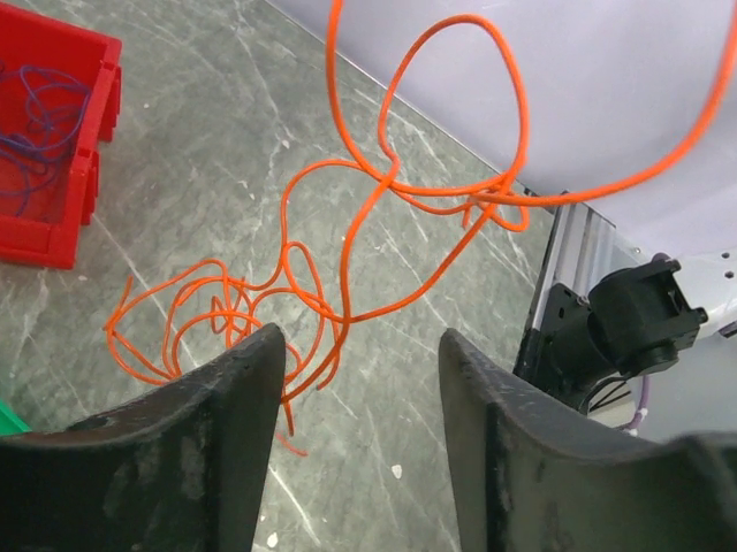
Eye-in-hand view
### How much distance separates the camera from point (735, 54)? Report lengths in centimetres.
Around 51.6 cm.

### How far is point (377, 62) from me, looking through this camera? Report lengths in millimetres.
Roughly 693 mm from the viewpoint.

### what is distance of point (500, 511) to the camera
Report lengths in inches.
Roughly 3.0 in from the viewpoint.

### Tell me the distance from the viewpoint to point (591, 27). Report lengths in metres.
I'd estimate 0.558 m.

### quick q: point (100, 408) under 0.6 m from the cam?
yes

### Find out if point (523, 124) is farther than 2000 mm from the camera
no

